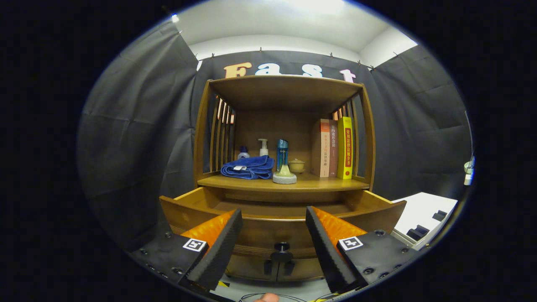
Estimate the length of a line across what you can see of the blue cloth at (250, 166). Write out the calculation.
Physical span ≈ 20.1 cm
Opposite edges: (221, 168), (273, 166)
Apparent span = √((273 - 221)² + (168 - 166)²) = 52 px
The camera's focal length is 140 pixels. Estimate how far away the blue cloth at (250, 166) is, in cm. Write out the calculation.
Distance = focal length × physical span / apparent span = 140 × 20.1 / 52 = 54.1 cm
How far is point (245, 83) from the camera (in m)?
0.443
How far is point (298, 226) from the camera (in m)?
0.205
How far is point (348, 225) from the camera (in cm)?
9.2
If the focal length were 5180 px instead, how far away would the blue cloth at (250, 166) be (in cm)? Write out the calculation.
Distance = focal length × physical span / apparent span = 5180 × 20.1 / 52 = 2002.3 cm
